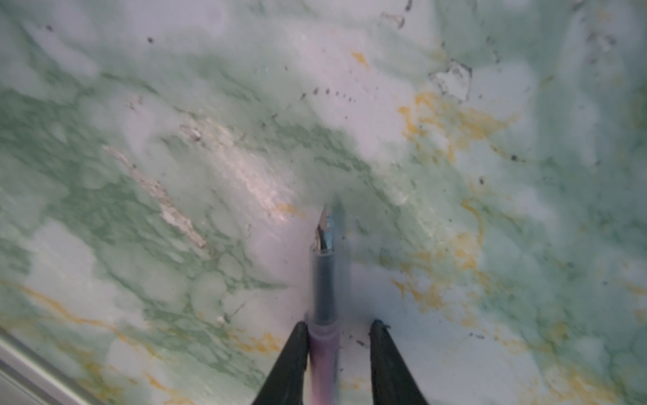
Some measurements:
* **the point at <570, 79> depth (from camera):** 6 centimeters
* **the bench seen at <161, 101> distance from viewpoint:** 8 centimeters
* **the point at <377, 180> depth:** 8 centimeters
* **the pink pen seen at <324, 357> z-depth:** 9 centimeters
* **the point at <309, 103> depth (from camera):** 7 centimeters
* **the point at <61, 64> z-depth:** 8 centimeters
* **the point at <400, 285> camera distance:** 9 centimeters
